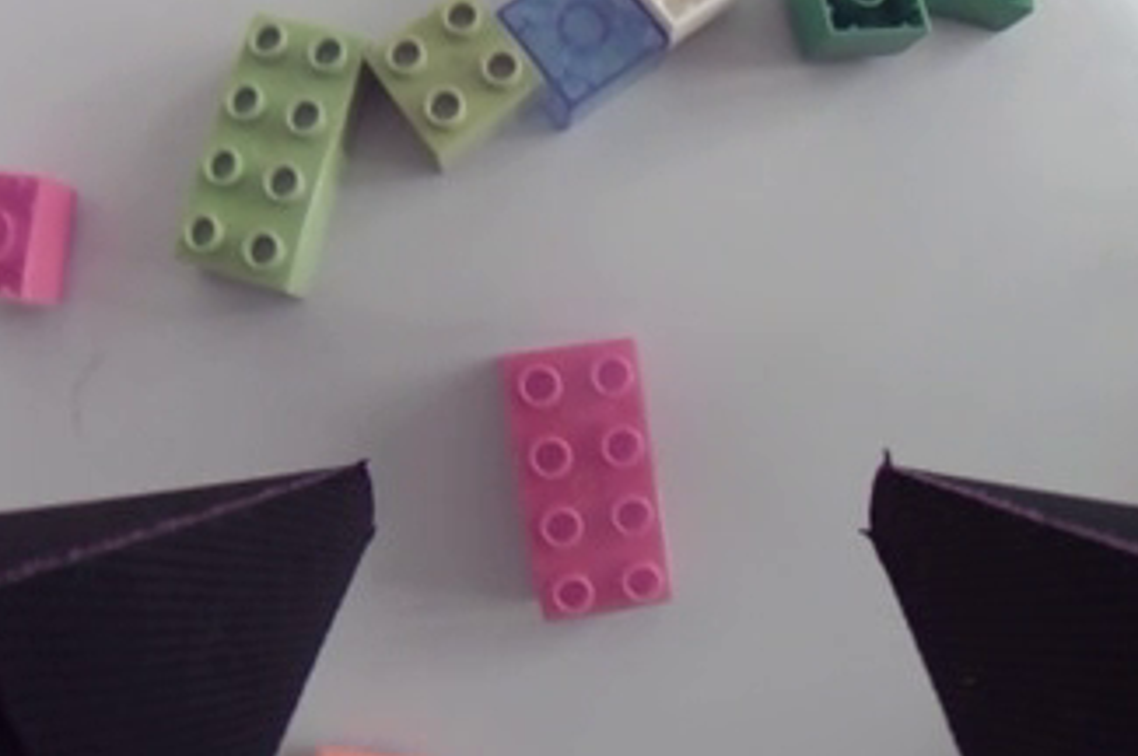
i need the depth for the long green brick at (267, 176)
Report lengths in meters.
0.167 m
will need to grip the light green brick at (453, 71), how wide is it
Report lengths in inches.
1.2 in
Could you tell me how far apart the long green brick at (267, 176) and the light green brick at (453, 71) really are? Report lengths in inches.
1.9 in
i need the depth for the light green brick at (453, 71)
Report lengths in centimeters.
17.8 cm
